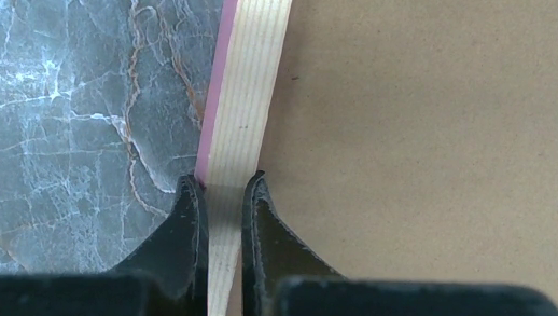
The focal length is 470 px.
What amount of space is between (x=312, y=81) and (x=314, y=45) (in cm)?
1.2

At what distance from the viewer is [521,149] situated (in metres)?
0.187

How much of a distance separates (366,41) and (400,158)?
0.151 ft

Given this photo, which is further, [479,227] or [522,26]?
[479,227]

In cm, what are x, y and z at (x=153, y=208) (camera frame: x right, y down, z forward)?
(-4.3, 1.7, 15.8)

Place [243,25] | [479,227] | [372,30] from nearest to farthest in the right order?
[243,25] → [372,30] → [479,227]

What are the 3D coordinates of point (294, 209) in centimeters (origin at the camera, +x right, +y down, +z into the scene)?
(0.5, 1.9, 17.2)

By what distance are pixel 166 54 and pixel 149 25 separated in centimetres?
1.0

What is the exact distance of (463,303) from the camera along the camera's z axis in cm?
3.5

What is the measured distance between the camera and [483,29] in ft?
0.530

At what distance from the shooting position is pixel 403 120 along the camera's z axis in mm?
168

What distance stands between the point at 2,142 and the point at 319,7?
106mm

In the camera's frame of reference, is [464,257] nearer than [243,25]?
No

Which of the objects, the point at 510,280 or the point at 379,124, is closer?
the point at 379,124

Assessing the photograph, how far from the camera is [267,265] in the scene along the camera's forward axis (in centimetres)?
8.0

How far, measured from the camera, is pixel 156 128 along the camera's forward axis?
14.7 cm

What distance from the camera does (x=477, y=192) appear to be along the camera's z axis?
19.0cm

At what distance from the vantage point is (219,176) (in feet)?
0.454

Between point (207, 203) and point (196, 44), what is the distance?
53 mm

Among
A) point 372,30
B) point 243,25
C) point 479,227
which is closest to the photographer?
point 243,25

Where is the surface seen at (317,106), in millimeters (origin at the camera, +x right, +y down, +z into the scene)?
(12, -17, 157)

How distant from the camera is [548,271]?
21.9 centimetres

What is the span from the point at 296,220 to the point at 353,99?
49 mm
